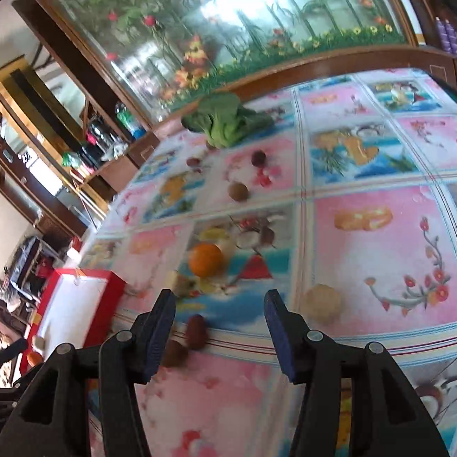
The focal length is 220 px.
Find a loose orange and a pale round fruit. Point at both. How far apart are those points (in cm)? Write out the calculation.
Loose orange: pixel (205, 259), depth ≈ 18.8 cm
Pale round fruit: pixel (322, 303), depth ≈ 12.2 cm
Offset across the image ≈ 8.0 cm
Depth offset = 18.8 − 12.2 = 6.6 cm
Straight-line distance = √(offset across the image² + depth offset²) = √(8.0² + 6.6²) = 10.4 cm
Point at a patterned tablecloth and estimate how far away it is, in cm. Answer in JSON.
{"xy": [380, 246], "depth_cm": 12.9}
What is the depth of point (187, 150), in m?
0.47
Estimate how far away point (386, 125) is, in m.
0.19
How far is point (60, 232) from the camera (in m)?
3.11
